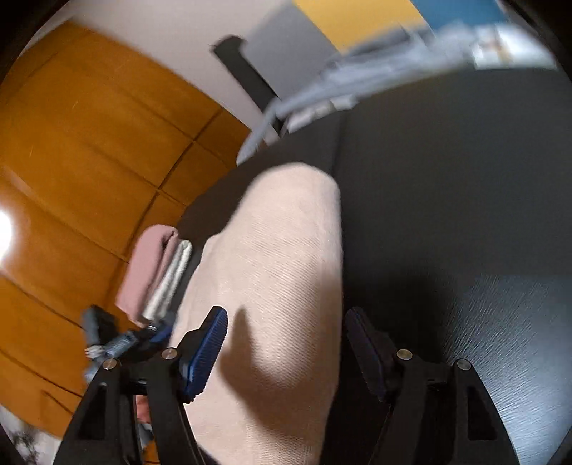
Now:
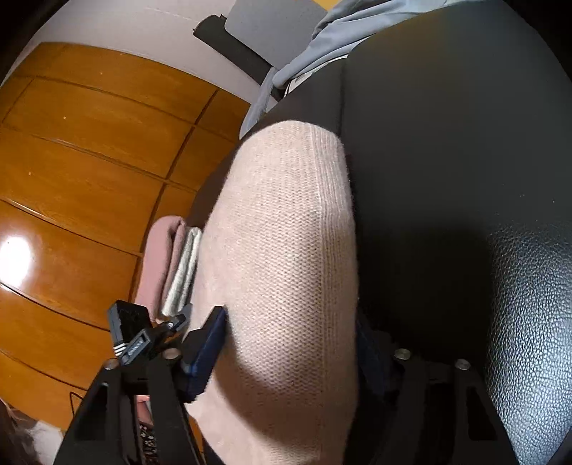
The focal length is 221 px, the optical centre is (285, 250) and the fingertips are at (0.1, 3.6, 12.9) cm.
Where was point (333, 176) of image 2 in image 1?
[332, 214]
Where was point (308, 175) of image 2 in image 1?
[314, 210]
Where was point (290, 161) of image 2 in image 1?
[301, 198]
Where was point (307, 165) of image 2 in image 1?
[314, 203]
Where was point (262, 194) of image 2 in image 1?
[277, 219]
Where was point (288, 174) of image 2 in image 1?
[298, 208]
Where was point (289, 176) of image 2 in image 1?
[299, 209]
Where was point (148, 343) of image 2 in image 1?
[135, 343]
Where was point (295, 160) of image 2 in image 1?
[305, 198]
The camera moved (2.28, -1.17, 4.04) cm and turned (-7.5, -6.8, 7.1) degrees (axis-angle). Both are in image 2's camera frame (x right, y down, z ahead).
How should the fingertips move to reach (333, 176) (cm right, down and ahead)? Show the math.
Same point in image 1: (332, 214)
Lens distortion: too large to triangulate
Depth ≈ 11.7 cm
Right of the camera ≈ 2.7 cm
Down from the camera ≈ -4.2 cm
Offset = (right, down, depth) - fingertips = (2.7, -4.2, 11.7) - (0.1, 3.6, 12.9) = (2.6, -7.8, -1.2) cm
Between the fingers? no
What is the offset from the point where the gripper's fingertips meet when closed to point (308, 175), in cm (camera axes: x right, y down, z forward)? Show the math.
Same point in image 1: (314, 210)
Lens distortion: small
Without the rotation = (314, 210) rotated by (7.5, 6.8, -7.1) degrees = (335, 173)
Parallax in x = 335 - 308 = 27 px
Pixels from centre = 335 - 285 = 50 px
Depth = (focal length × move right - pixels from centre × move ahead) / parallax = (221 × 2.28 - 50 × 4.04) / 27 = (503.88 - 202) / 27 = 301.88 / 27 = 11.2 cm
Right of the camera ≈ 1.2 cm
Down from the camera ≈ -4.0 cm
Offset = (right, down, depth) - fingertips = (1.2, -4.0, 11.2) - (0.1, 3.6, 12.9) = (1.1, -7.6, -1.7) cm
Between the fingers? no
